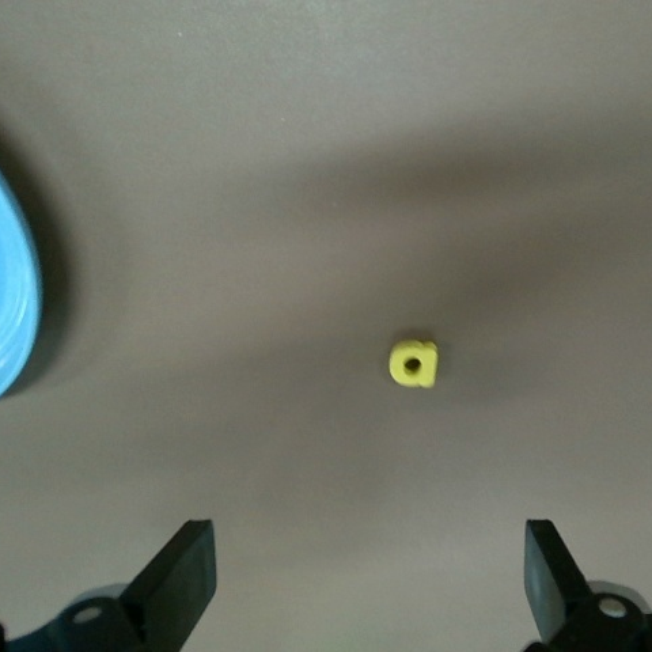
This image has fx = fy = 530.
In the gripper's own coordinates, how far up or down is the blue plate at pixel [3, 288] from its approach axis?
up 0.075 meters
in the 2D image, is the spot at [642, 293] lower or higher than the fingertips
higher
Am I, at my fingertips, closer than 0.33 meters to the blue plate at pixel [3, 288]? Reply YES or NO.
YES
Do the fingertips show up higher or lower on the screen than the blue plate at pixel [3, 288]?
lower
